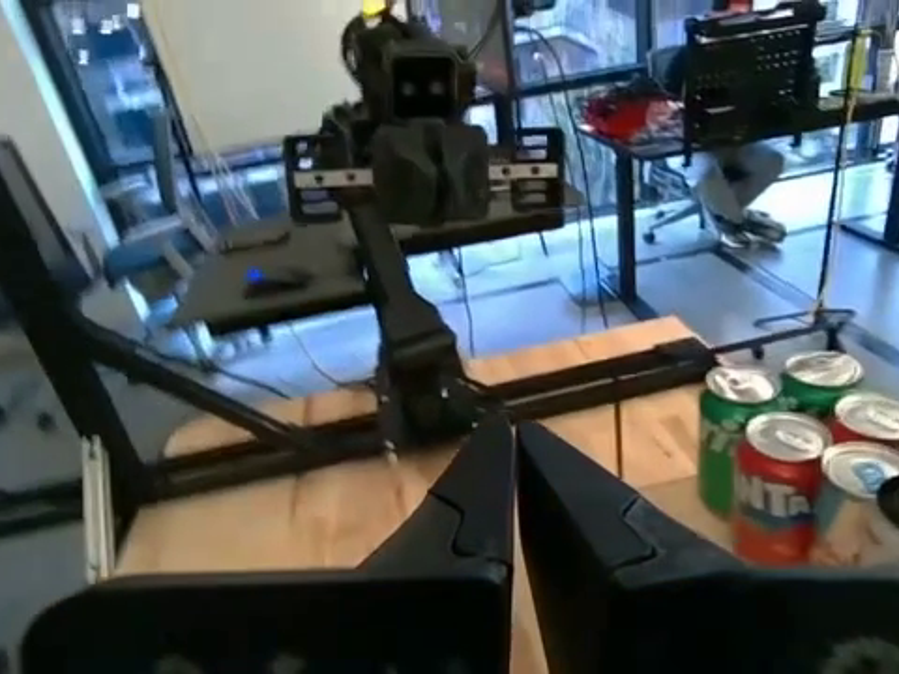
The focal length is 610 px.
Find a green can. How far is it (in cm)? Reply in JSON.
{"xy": [738, 399], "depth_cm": 46.6}
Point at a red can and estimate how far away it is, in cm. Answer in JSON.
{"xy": [875, 420], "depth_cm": 42.4}
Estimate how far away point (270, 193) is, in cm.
322.4
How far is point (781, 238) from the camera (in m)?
3.195
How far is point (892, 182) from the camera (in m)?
2.932
